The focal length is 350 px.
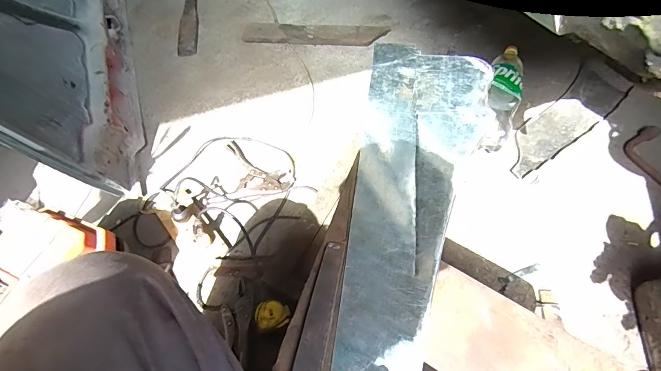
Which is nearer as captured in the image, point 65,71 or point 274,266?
point 274,266

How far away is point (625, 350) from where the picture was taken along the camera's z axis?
2.071 feet

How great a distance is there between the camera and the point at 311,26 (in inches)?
43.48

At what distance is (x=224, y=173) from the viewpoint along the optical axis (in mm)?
872

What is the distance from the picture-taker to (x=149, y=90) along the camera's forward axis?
1.046 metres

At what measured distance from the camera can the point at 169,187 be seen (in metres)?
0.861

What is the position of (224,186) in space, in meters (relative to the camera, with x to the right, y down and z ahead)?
(-0.258, 0.002, 0.851)

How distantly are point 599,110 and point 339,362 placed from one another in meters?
0.934

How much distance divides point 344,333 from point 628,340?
58.9 centimetres

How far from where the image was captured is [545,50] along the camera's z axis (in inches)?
39.24

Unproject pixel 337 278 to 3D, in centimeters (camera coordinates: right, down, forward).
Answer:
(0.9, 11.6, 43.4)

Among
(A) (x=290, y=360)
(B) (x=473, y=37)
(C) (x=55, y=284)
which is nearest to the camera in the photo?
(C) (x=55, y=284)

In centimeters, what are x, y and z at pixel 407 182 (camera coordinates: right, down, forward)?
(11.0, -0.4, 49.9)

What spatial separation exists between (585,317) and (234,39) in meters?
1.177

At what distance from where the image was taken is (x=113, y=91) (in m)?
0.970

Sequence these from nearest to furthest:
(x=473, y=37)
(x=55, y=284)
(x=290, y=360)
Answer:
(x=55, y=284) → (x=290, y=360) → (x=473, y=37)

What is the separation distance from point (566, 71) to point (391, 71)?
2.185 feet

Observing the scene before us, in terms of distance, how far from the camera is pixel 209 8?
1.228 meters

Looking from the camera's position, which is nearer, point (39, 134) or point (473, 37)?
point (39, 134)

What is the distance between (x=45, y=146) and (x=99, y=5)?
0.679 meters

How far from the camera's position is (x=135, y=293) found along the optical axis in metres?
0.284

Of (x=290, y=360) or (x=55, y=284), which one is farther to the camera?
(x=290, y=360)

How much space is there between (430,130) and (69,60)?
90.7cm
